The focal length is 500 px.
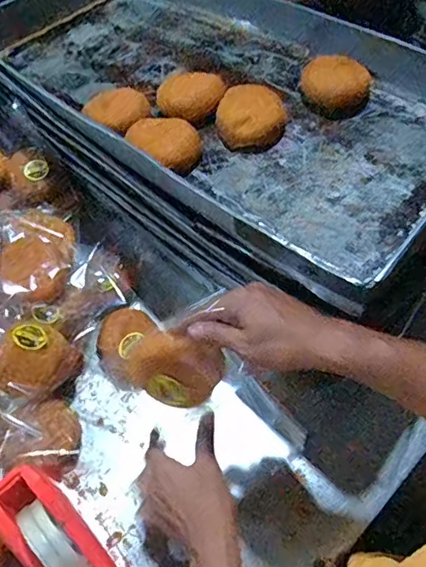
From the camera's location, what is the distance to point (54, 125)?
0.770 metres

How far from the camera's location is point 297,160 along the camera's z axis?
0.649 metres

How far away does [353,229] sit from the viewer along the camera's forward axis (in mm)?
576

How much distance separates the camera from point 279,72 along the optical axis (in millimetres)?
751

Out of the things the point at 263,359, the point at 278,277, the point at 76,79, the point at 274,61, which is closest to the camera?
the point at 263,359

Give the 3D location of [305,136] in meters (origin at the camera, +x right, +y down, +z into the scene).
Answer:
(0.127, -0.203, 0.672)

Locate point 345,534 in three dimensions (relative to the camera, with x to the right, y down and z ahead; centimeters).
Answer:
(16.0, 30.0, 61.8)

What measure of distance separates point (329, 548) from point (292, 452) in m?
0.113

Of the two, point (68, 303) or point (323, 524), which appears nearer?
point (323, 524)

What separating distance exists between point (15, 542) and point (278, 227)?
0.438 meters

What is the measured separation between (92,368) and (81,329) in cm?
6.0

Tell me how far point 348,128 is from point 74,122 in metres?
0.376

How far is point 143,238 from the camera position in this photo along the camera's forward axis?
32.38 inches

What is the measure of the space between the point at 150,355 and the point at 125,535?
26.3cm

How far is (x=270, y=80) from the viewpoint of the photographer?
744 mm

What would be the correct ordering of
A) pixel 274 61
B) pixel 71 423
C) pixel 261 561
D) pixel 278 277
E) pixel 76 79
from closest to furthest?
pixel 278 277 < pixel 261 561 < pixel 71 423 < pixel 274 61 < pixel 76 79

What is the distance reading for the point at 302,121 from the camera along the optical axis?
2.247 feet

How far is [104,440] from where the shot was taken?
2.275 ft

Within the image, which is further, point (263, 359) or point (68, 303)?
point (68, 303)

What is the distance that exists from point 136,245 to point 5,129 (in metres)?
0.351

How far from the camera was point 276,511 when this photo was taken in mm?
633

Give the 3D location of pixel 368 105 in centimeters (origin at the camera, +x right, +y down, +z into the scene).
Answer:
(22.0, -25.3, 68.4)

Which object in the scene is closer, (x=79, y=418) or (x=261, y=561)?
(x=261, y=561)
